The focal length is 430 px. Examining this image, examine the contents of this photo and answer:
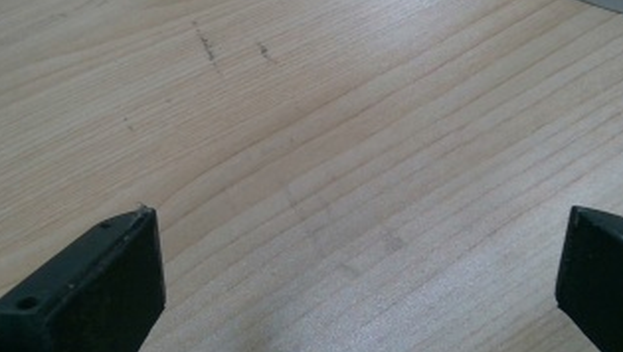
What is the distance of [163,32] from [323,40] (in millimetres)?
77

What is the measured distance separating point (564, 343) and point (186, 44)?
0.185m

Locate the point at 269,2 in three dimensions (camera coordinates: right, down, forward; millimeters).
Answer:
(-19, -80, 204)

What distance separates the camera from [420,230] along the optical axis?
138 mm

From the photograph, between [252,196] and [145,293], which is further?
[252,196]

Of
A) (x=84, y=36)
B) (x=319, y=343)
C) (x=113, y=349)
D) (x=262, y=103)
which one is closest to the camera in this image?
(x=113, y=349)

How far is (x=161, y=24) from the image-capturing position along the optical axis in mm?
208

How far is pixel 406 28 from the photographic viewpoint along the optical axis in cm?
18.3

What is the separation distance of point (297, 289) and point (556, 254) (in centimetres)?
8.0

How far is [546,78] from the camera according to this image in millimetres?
160

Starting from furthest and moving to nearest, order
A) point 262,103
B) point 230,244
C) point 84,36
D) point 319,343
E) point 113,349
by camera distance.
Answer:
point 84,36 > point 262,103 > point 230,244 > point 319,343 > point 113,349

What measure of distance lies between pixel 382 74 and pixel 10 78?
174mm

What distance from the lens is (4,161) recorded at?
0.180 metres

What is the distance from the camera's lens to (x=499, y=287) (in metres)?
0.126

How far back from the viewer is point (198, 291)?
13.9 centimetres

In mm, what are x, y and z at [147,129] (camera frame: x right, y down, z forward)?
(-67, -19, 177)

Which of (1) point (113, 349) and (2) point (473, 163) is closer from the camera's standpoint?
(1) point (113, 349)

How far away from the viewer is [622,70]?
15.7 cm

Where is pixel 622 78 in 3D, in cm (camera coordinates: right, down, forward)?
(11.2, -3.5, 15.5)

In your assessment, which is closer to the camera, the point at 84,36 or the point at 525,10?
the point at 525,10

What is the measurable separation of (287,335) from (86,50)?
0.549ft

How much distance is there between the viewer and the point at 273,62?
18.5cm

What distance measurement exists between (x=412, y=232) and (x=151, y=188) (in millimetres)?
97
